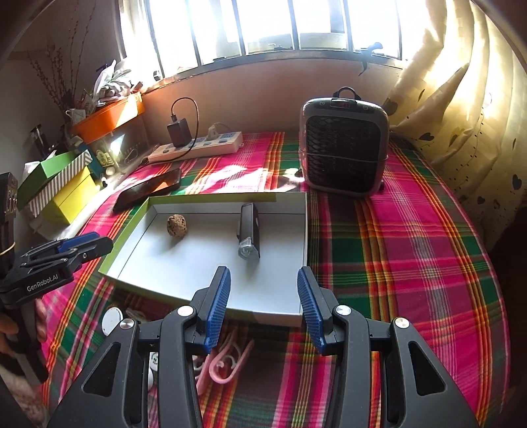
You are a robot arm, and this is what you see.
(1) Should someone behind the camera, looking the same way, grab the white round disc with their left or right hand if they want to reach across their body?
(A) left
(B) right
Solution: (B) right
(2) If the photo were rotated 360 degrees, which side would the white round disc end up on, right or left?
(A) right
(B) left
Solution: (B) left
(3) Cropping in from just one edge, from which edge, bottom or top, would the shallow white box lid survive longer than the white power strip?
(A) bottom
(B) top
Solution: (B) top
(4) Would the black phone be right of centre in a horizontally flipped copy of this image?
(A) no
(B) yes
Solution: (B) yes
(5) For an observer way out past the walnut and the white round disc, facing the camera, which would be the foreground object, the walnut or the white round disc?
(A) the walnut
(B) the white round disc
Solution: (A) the walnut
